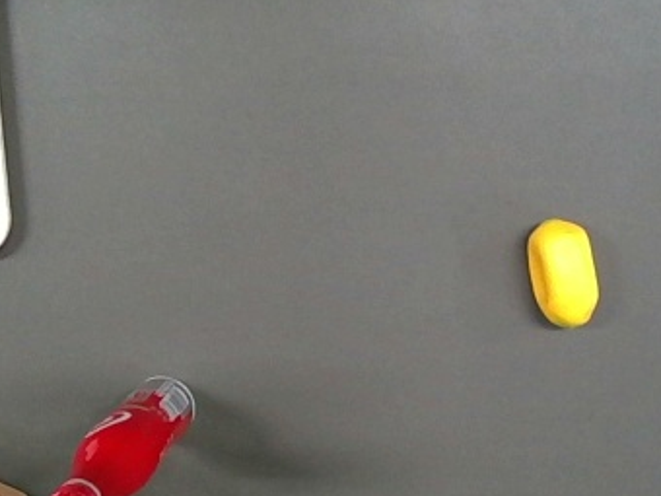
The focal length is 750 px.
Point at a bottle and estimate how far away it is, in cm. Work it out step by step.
Location: (125, 446)
Edge pixels: (90, 430), (142, 483)
Span in the image = sqrt((142 - 90)^2 + (483 - 430)^2) = 74 px
True span: about 5.0 cm
Depth = focal length * true span / span in the image = 750 * 5.0 / 74 = 50.7 cm
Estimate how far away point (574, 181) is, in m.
0.574
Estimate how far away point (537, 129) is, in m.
0.566
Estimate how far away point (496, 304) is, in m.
0.593
